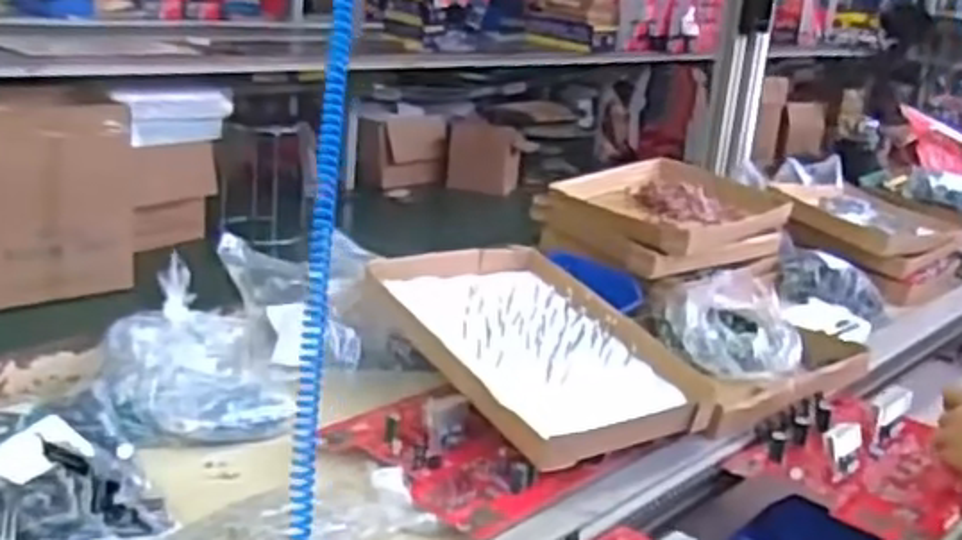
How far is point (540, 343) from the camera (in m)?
1.016
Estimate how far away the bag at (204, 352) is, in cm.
94.4
